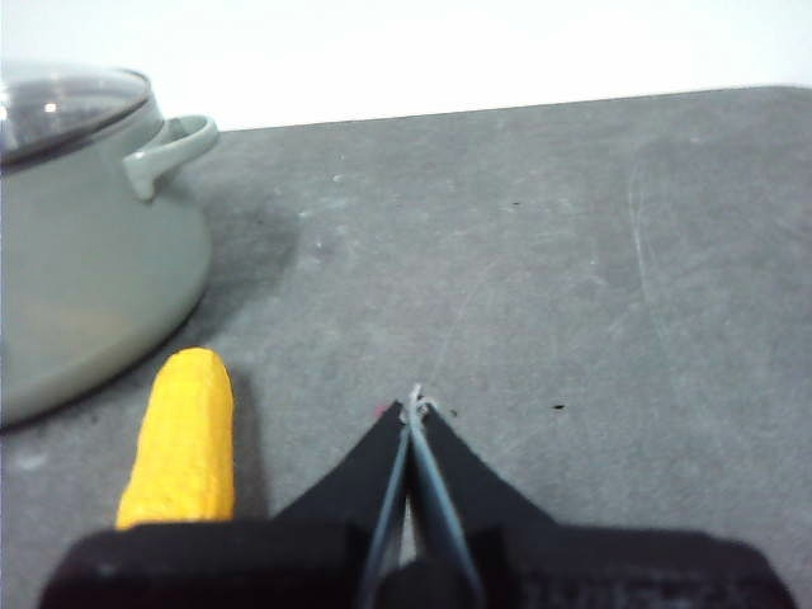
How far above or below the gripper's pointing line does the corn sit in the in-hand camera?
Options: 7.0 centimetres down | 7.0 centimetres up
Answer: 7.0 centimetres down
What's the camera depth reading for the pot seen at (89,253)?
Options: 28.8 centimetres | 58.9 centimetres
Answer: 28.8 centimetres
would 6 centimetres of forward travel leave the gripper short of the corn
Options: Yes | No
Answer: Yes
